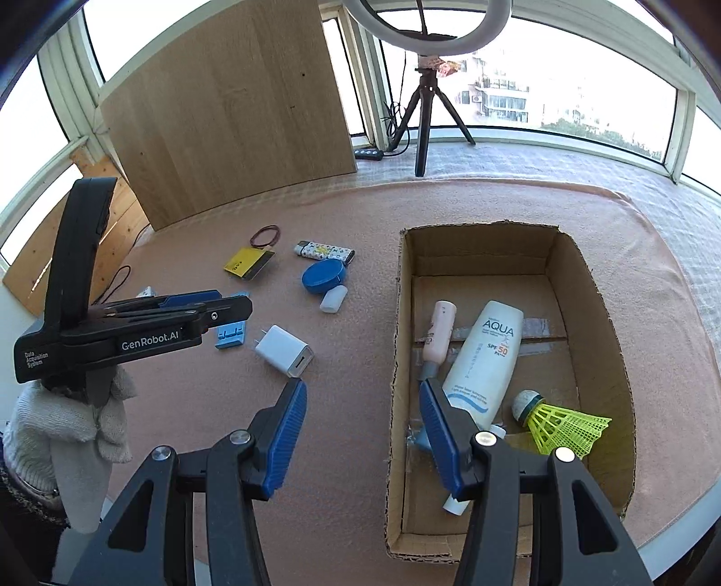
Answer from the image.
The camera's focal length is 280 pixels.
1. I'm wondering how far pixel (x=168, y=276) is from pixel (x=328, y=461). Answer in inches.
16.8
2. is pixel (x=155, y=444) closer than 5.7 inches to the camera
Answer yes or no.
No.
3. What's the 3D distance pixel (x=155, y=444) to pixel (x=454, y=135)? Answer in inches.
28.7
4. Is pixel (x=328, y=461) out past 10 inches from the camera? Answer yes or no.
No.
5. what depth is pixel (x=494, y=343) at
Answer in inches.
7.8
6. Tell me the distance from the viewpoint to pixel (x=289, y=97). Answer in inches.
14.0
